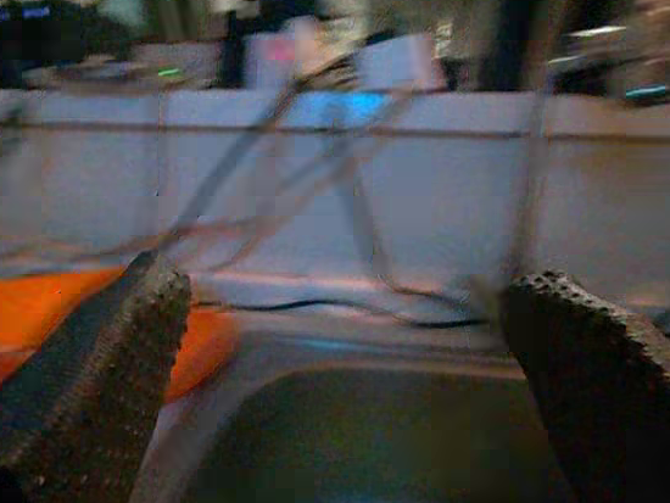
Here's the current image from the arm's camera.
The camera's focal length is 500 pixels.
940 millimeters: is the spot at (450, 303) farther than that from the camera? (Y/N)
N
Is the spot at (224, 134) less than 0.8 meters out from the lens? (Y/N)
Y
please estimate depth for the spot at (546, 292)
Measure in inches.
3.5 inches
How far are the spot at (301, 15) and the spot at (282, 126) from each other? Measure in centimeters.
12.6 centimeters
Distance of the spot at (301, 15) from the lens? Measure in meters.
0.501 meters
